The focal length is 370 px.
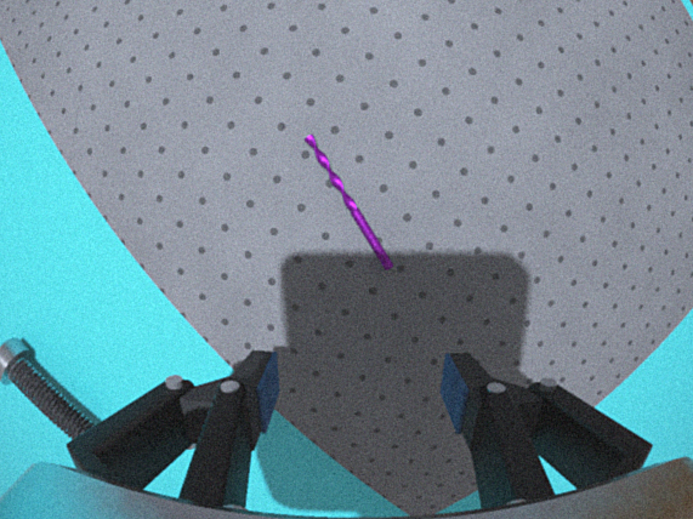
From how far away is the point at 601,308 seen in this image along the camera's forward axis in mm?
125

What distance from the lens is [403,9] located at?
0.102 metres

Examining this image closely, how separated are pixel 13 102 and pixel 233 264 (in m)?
0.139

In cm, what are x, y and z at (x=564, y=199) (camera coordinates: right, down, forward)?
(7.9, -2.2, 11.6)

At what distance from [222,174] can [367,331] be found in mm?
74

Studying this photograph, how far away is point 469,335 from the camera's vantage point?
12.8 centimetres

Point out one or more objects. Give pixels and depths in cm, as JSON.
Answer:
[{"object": "bolt", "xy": [35, 387], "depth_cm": 12.7}]

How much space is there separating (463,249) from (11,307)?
0.217 meters

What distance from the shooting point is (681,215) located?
0.377ft

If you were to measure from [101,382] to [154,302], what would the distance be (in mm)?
60

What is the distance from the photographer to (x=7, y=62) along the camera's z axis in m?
0.105

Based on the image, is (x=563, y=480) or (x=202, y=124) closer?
(x=202, y=124)

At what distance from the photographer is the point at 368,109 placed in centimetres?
11.1

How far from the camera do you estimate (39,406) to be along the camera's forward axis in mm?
125

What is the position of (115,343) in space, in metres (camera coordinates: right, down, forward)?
(-0.100, 0.037, 0.135)

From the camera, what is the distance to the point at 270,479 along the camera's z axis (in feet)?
0.494
